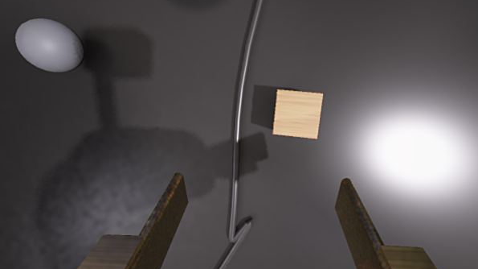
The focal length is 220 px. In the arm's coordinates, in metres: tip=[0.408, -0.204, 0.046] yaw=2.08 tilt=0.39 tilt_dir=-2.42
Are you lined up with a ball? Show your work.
Ball: at (49, 45)
Where the gripper would land: (269, 159)
Error right in the picture ≈ -0.177 m
Error up in the picture ≈ 0.092 m
Picture right, in the arm's axes = (cos(yaw), sin(yaw)) = (cos(2.08), sin(2.08)) = (-0.487, 0.873)
Picture up, in the arm's axes = (-sin(yaw), cos(yaw)) = (-0.873, -0.487)
Move = error right · picture right + error up · picture up = -0.177 · (-0.487, 0.873) + 0.092 · (-0.873, -0.487) = (0.006, -0.199) m
New position = tip + move = (0.408, -0.204) + (0.006, -0.199) = (0.414, -0.403) m
Length of the move = √(0.006² + (-0.199)²) = 0.199 m
Lined up (within 0.02 m)? 0.199 ≥ 0.02, so no
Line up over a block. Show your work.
Block: at (297, 113)
Where the gripper would land: (269, 159)
Error right in the picture ≈ 0.021 m
Error up in the picture ≈ 0.043 m
Picture right, in the arm's axes = (cos(yaw), sin(yaw)) = (cos(2.08), sin(2.08)) = (-0.487, 0.873)
Picture up, in the arm's axes = (-sin(yaw), cos(yaw)) = (-0.873, -0.487)
Move = error right · picture right + error up · picture up = 0.021 · (-0.487, 0.873) + 0.043 · (-0.873, -0.487) = (-0.048, -0.003) m
New position = tip + move = (0.408, -0.204) + (-0.048, -0.003) = (0.360, -0.207) m
Length of the move = √((-0.048)² + (-0.003)²) = 0.048 m
Lined up already (within 0.02 m)? 0.048 ≥ 0.02, so no
